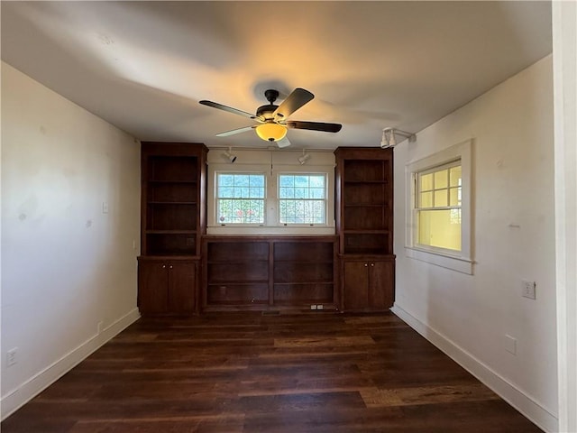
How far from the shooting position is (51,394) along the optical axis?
216cm

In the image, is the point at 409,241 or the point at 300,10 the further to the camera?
the point at 409,241

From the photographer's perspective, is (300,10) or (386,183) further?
(386,183)

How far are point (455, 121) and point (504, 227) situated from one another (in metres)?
1.18

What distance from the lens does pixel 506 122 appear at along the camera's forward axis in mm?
2158

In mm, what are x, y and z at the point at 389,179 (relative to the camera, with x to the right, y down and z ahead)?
(1553, -578, 4211)

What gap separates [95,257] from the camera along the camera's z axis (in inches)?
115

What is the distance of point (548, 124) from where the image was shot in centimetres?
181

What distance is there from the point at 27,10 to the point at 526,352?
12.4 ft

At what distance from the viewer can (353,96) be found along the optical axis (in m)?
2.43

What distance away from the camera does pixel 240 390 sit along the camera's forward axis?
223cm

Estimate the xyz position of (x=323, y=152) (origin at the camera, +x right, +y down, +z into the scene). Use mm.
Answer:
(566, -1036, 4441)

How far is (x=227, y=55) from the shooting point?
181 centimetres

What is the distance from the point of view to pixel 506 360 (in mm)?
2146

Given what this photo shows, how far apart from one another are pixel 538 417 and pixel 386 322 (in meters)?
1.85

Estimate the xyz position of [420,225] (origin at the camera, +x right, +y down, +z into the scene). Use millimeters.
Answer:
(1730, 112, 3570)

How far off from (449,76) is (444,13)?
76cm

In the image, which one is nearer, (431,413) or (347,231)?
(431,413)

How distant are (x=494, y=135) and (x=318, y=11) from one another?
1830 millimetres

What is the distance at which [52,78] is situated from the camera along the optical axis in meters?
2.12

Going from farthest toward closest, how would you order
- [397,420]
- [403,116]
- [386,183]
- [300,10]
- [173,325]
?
[386,183] → [173,325] → [403,116] → [397,420] → [300,10]

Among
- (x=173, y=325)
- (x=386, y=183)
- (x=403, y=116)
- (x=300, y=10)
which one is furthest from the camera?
(x=386, y=183)

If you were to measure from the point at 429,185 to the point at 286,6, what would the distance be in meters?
2.75
